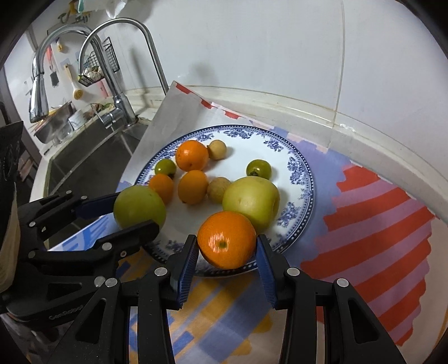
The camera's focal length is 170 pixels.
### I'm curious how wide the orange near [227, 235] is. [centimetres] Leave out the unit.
3.8

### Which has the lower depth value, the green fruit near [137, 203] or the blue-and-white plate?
green fruit

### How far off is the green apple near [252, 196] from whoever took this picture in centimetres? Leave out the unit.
12.6

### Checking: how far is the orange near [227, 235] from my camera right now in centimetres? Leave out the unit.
10.3

